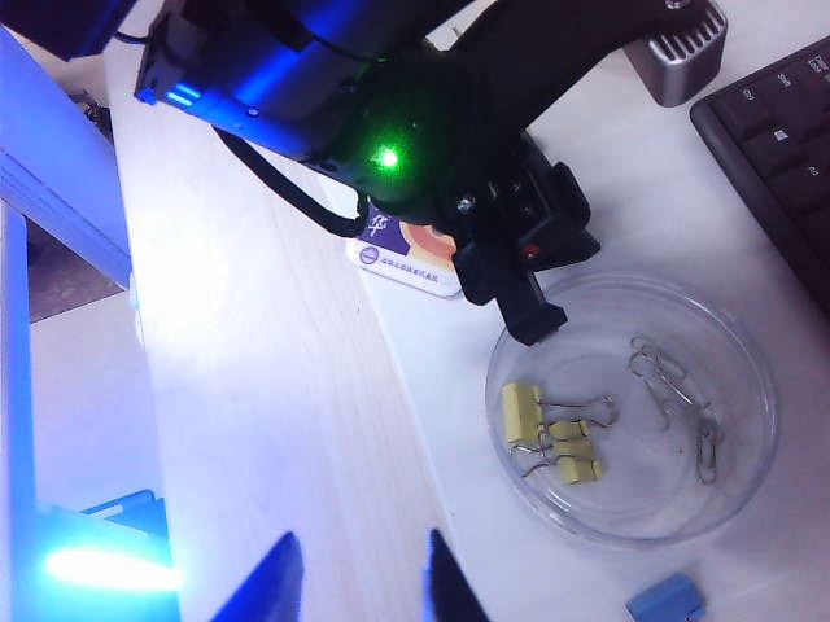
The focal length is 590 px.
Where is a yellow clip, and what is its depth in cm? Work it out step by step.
Pixel: (520, 398)
Endpoints: (520, 383), (524, 441)
Apparent size = sqrt((524 - 520)^2 + (441 - 383)^2) = 58 px
Real size: about 2.6 cm
Distance = focal length * real size / apparent size = 590 * 2.6 / 58 = 26.4 cm
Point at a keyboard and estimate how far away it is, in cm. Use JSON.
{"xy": [765, 126], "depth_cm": 29.0}
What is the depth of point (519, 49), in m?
0.186
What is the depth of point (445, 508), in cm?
26.3
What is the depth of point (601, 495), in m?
0.254
